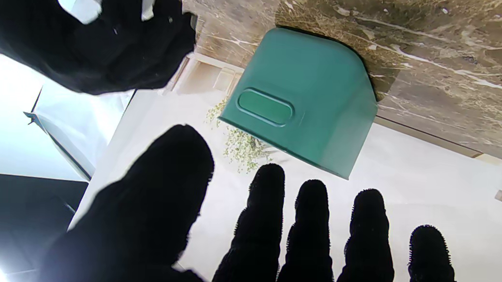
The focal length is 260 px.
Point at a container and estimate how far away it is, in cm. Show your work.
Pixel: (305, 98)
Opposite edges: (282, 150), (337, 41)
Apparent span = sqrt((337 - 282)^2 + (150 - 41)^2) = 122 px
Actual span: about 14.5 cm
Depth = focal length * actual span / apparent span = 260 * 14.5 / 122 = 30.9 cm
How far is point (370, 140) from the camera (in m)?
0.64
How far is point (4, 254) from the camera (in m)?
2.47
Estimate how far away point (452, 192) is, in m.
0.54
